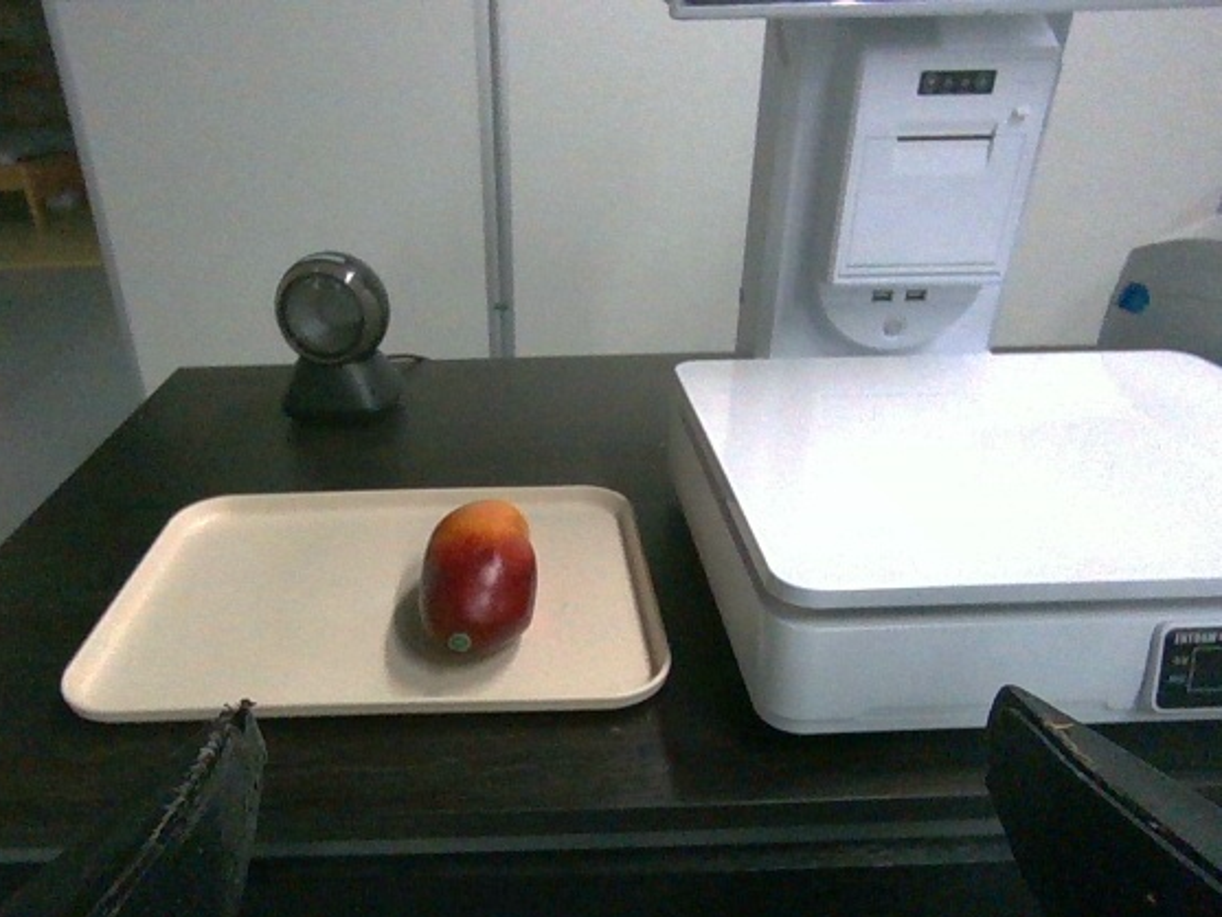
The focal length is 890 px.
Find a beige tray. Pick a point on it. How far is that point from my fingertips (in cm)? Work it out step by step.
Where the fingertips would meet: pixel (618, 745), depth ~ 10.0 cm
Beige tray: pixel (273, 602), depth ~ 51.3 cm
Ahead = object depth - fingertip depth = 51.3 - 10.0 = 41.3 cm
Right of the fingertips ~ -16.4 cm
Down from the fingertips ~ 1.0 cm
Straight-line distance = sqrt(ahead**2 + right**2 + down**2) = sqrt(41.3**2 + (-16.4)**2 + 1.0**2) = 44.4 cm
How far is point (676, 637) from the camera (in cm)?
47.2
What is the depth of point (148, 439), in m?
0.727
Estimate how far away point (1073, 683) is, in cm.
37.2
